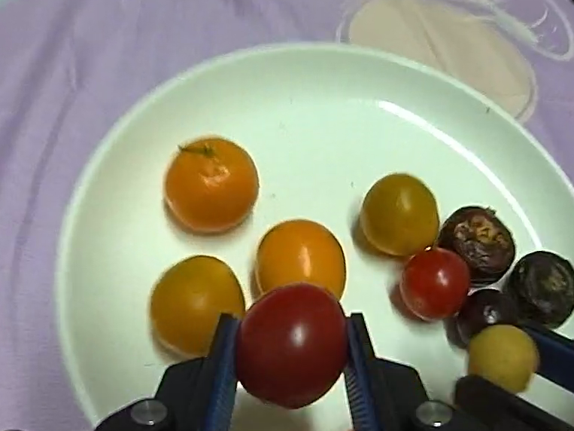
**Question:** How wide does the red tomato located at x=290, y=346 measure, in mm?
**Answer:** 27 mm.

**Question:** Estimate the distance that separates the dark fruit located at x=475, y=230 and the red tomato located at x=290, y=346. (Unit: mm)
**Answer:** 135 mm.

**Question:** Which of the white plate or the red tomato located at x=290, y=346 is the shorter distance from the camera?
**Answer:** The red tomato.

